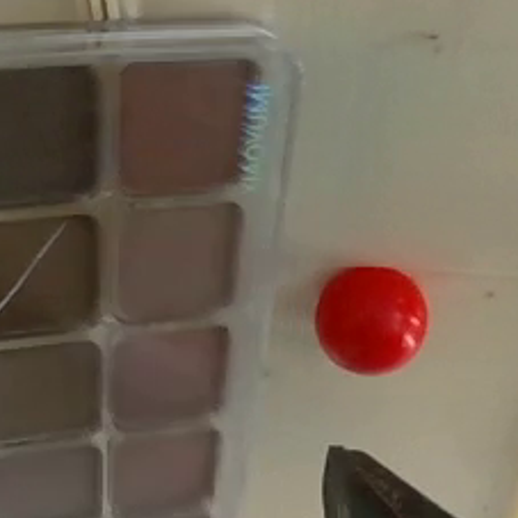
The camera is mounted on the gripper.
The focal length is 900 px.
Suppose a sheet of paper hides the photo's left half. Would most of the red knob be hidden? no
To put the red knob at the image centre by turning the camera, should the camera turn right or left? right
